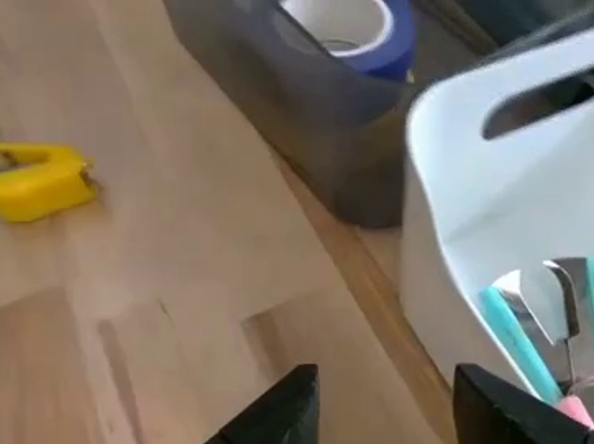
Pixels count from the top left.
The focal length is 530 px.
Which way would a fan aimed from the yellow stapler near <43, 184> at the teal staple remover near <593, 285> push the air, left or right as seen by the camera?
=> right
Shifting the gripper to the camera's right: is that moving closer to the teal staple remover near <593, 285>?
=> yes
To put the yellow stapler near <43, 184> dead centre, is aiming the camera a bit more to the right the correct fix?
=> no
